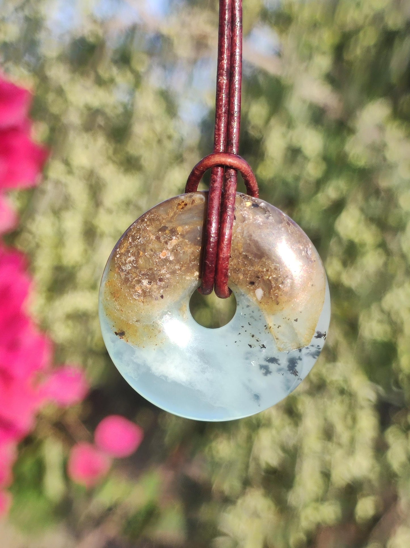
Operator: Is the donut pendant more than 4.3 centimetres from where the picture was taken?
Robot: yes
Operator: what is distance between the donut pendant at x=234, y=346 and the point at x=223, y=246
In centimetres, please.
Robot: 1.8
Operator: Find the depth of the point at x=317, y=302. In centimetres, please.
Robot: 9.8
